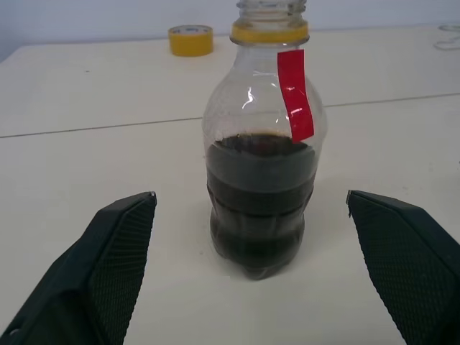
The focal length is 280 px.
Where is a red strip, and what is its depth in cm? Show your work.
Position in the image: (291, 70)
Endpoints: (289, 51), (301, 140)
Apparent size = √((301 - 289)² + (140 - 51)²) = 90 px
True size ≈ 3.8 cm
Depth = focal length · true size / apparent size = 280 · 3.8 / 90 = 11.8 cm
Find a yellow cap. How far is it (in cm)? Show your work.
Position in the image: (189, 39)
Endpoints: (169, 40), (212, 40)
Apparent size = 212 - 169 = 43 px
True size ≈ 7.9 cm
Depth = focal length · true size / apparent size = 280 · 7.9 / 43 = 51.4 cm
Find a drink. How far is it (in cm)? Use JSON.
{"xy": [261, 174], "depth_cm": 13.5}
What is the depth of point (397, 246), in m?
0.074
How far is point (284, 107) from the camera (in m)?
0.126
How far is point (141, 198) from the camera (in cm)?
9.1
